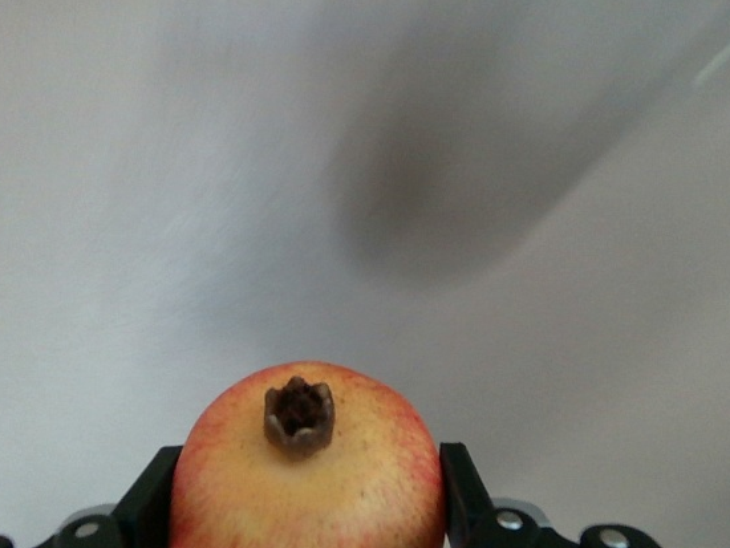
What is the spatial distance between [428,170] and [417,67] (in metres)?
0.041

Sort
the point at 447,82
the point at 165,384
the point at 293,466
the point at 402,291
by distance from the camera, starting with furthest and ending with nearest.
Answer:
the point at 165,384, the point at 402,291, the point at 447,82, the point at 293,466

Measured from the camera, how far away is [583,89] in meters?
0.188

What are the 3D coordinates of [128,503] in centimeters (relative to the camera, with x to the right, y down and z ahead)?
(-5.6, 5.4, 11.8)

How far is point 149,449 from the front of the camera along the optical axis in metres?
0.324

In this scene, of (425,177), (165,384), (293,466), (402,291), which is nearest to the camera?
(293,466)

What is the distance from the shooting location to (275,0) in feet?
0.586

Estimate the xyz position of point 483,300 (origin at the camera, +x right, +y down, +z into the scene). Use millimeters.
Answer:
(56, 12, 243)

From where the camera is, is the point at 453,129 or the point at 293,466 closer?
the point at 293,466

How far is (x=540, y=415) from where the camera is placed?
0.925 ft

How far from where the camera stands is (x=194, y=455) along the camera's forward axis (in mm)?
134

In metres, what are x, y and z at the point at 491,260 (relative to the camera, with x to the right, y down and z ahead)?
(0.056, -0.006, 0.231)

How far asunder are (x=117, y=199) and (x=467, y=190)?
154mm

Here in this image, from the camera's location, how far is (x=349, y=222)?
0.739ft

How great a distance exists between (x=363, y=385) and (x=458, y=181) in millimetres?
101

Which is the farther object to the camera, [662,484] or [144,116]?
[662,484]

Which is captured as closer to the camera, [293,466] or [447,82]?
[293,466]

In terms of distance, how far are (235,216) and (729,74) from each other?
196 mm

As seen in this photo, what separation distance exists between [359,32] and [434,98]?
0.037 meters

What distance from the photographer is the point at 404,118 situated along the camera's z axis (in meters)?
0.199

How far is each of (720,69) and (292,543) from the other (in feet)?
0.667

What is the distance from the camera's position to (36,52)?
0.634 feet

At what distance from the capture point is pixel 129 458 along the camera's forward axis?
0.331m
